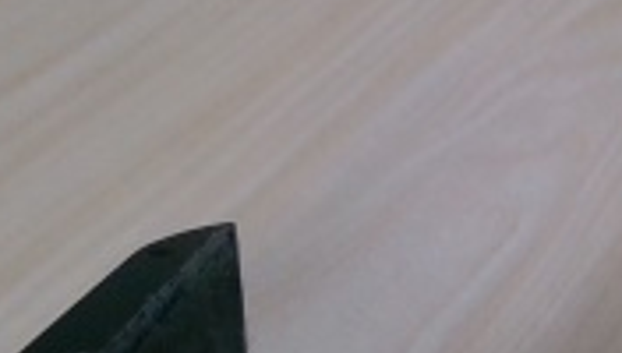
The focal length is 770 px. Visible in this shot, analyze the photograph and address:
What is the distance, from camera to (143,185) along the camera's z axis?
0.22 metres

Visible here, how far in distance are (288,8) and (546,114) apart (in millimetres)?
86

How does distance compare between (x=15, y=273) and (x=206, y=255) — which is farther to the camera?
(x=15, y=273)

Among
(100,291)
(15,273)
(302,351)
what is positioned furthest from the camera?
(15,273)

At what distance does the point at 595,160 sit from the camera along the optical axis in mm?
197

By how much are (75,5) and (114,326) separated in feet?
0.65

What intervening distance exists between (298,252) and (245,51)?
0.07 meters

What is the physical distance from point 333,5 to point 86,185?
8.8cm

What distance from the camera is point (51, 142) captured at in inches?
9.01

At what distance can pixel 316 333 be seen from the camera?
185 millimetres

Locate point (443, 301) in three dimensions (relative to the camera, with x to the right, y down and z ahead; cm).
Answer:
(3.2, 3.0, 18.4)

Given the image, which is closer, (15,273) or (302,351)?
(302,351)

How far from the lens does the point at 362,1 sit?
0.24 m

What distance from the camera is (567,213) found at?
0.624 ft

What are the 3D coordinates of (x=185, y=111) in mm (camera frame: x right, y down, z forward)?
(-33, -18, 227)

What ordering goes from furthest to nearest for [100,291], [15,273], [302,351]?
[15,273], [302,351], [100,291]

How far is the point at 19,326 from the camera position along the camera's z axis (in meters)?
0.20

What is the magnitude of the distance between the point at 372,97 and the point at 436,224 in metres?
0.04

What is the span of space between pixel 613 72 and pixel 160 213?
0.13m

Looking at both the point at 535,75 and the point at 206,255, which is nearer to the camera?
the point at 206,255

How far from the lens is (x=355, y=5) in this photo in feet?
0.78

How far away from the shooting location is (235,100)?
0.744 feet

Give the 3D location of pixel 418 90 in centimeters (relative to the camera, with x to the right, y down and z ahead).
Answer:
(3.1, -2.5, 21.9)
